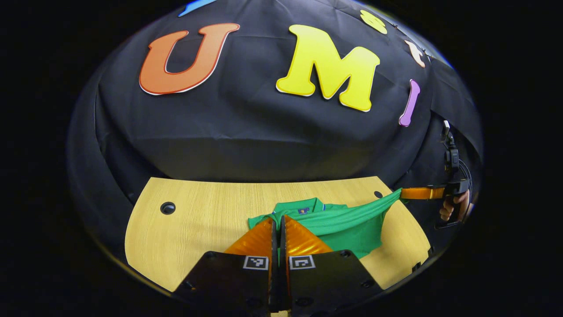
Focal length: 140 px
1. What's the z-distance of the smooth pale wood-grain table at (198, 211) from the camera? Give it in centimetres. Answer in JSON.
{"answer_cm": 33.1}
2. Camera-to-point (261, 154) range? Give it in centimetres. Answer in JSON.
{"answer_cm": 43.2}
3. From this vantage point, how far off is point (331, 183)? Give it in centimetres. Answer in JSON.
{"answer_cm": 55.6}
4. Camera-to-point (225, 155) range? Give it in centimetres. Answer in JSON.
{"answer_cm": 40.4}
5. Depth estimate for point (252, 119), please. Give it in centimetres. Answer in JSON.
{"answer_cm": 36.0}
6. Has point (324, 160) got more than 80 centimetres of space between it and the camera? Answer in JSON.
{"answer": false}
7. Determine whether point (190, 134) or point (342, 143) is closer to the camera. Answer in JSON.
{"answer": "point (190, 134)"}
